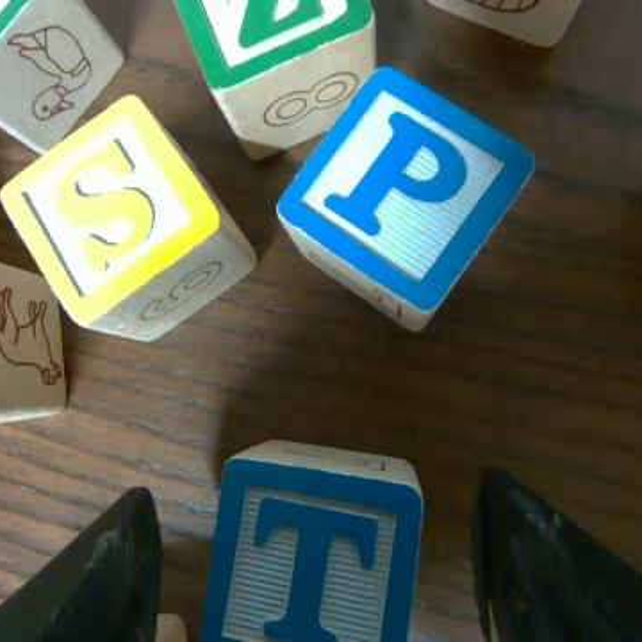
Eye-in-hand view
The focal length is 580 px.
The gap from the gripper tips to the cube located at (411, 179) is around 2.3 inches.
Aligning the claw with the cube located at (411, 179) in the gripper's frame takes 0.7 inches right and 2.1 inches up.
